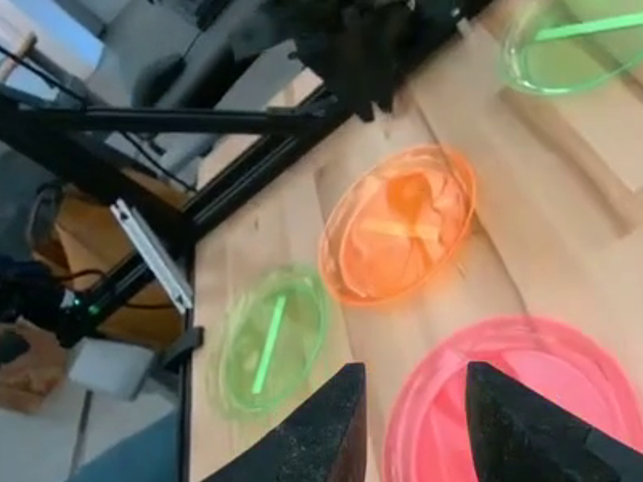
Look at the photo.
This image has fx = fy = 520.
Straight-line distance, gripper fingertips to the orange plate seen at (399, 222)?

35.5 centimetres

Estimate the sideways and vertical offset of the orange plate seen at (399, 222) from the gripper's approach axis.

1.2 centimetres right and 4.5 centimetres down

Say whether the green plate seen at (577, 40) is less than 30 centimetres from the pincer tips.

no

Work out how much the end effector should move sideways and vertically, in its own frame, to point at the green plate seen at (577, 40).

15.9 centimetres right and 10.2 centimetres up

